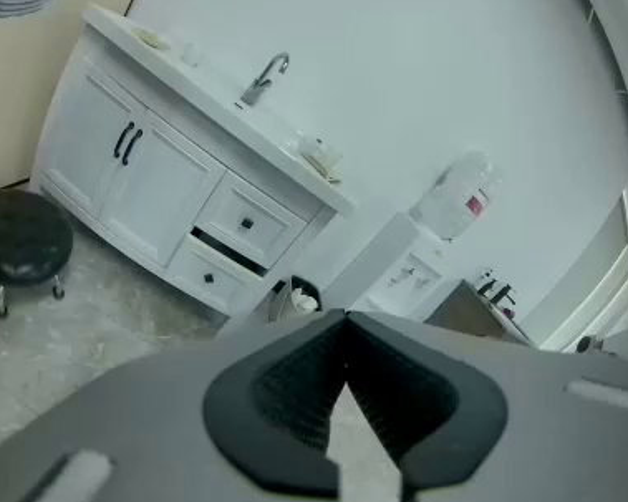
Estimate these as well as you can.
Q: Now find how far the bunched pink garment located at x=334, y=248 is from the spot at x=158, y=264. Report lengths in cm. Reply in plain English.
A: The camera can't see the bunched pink garment from here.
Q: Taking 63 cm as the threshold, is the spot at x=464, y=239 beyond it from the camera? (yes/no)
A: yes
